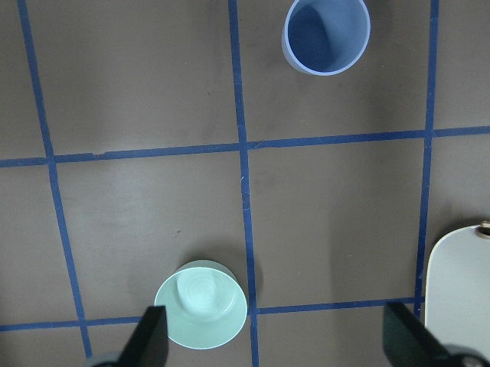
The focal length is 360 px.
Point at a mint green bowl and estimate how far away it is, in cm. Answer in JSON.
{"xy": [203, 298], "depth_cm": 49.8}
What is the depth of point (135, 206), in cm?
46.5
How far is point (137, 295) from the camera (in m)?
0.50
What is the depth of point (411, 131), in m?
0.45
